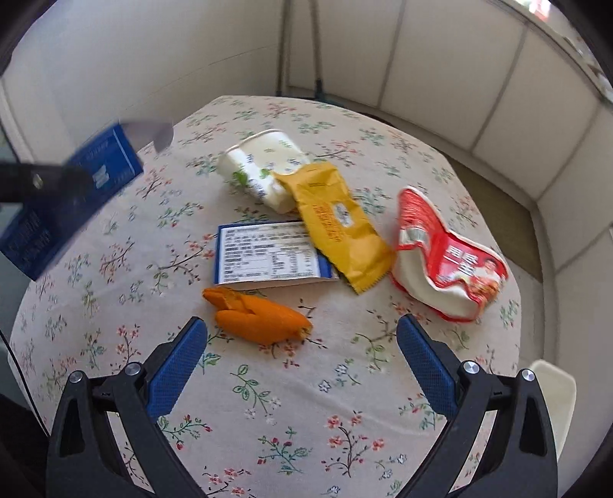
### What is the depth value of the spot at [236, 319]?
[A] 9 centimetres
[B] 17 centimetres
B

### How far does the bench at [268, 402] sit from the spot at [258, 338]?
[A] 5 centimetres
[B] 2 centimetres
A

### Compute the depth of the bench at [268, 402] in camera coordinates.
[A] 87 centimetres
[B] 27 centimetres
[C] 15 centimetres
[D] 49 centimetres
C

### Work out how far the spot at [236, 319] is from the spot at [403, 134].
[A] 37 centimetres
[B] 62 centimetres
A

